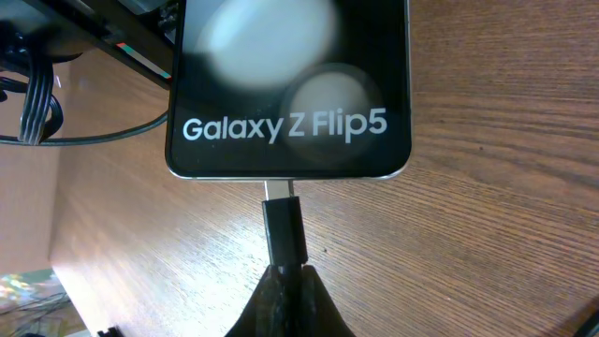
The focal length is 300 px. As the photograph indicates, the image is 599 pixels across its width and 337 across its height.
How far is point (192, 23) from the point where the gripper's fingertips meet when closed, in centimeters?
8.7

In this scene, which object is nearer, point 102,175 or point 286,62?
point 286,62

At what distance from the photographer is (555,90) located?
135 millimetres

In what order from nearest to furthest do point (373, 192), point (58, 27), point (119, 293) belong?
point (58, 27)
point (373, 192)
point (119, 293)

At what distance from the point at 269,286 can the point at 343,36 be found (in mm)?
70

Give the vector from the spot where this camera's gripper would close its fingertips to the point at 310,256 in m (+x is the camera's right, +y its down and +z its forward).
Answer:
(0.010, 0.028, 0.120)

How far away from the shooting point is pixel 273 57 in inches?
3.48

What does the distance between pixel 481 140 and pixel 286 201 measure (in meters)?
0.113

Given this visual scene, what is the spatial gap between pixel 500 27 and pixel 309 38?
11.9 centimetres

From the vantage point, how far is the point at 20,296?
6.383 feet

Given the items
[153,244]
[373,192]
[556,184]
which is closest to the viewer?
[556,184]

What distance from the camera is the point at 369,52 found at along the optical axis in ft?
0.269

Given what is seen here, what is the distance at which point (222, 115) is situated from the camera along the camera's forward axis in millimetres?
89

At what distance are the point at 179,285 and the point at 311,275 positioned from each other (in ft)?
0.932

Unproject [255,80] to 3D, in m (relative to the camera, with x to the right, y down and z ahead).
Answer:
(-0.012, -0.025, 0.089)

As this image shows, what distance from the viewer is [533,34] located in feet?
0.460

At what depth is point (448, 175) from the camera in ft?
0.527

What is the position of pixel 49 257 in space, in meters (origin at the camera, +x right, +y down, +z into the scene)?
(-0.531, 0.194, 0.644)

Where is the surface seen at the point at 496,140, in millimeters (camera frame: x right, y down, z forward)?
(98, -13, 148)

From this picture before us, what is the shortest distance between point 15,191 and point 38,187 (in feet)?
0.115

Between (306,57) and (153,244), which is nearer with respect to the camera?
(306,57)

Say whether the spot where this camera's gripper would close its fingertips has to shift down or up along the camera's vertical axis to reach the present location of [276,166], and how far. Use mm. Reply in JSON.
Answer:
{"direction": "up", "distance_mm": 35}

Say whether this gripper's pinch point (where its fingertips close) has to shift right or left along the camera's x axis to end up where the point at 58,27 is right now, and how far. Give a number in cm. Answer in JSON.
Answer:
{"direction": "left", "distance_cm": 8.4}

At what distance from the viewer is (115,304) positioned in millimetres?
419

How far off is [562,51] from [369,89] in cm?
11.6

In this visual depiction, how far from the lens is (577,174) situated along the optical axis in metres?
0.129

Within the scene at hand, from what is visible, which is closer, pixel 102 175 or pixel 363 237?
pixel 363 237
